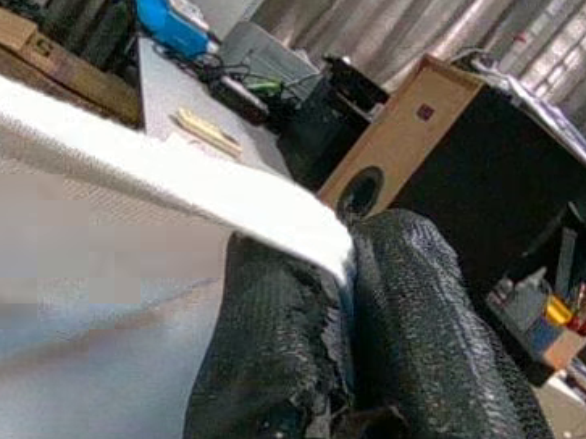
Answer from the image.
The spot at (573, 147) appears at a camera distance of 95.9 cm.
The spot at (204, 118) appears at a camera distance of 113.4 cm.
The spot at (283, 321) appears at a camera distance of 6.5 cm.
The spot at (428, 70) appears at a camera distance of 104.9 cm.
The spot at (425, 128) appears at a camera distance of 97.4 cm.
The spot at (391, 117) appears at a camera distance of 107.0 cm.
